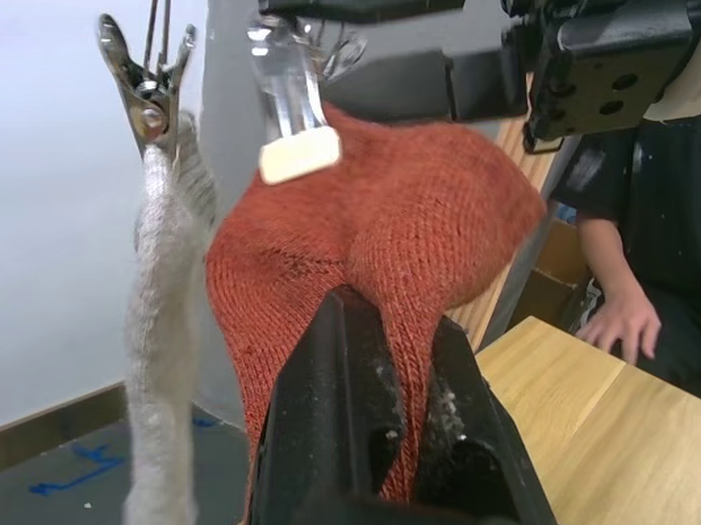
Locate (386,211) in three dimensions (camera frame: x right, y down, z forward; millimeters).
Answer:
(6, -9, 97)

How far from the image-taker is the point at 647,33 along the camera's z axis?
0.11m

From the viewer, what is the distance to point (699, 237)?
0.88m

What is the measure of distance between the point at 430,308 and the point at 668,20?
0.08 meters

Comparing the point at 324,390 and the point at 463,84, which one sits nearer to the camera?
the point at 324,390

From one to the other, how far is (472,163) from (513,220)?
15 mm

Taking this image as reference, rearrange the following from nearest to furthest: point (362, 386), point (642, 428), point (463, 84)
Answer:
point (362, 386) → point (463, 84) → point (642, 428)

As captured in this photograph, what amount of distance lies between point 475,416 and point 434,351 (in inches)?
0.44

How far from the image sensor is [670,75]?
0.385 feet

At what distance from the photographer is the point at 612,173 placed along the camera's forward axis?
91.7 cm

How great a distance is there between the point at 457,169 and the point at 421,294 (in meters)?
0.04

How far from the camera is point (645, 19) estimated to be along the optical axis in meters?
0.10

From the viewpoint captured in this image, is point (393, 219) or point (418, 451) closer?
point (418, 451)

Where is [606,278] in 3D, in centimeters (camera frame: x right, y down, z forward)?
(43.5, 2.7, 89.6)

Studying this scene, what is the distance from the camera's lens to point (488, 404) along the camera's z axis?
6.6 centimetres

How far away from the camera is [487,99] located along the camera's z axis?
141 millimetres

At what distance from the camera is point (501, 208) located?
0.343ft
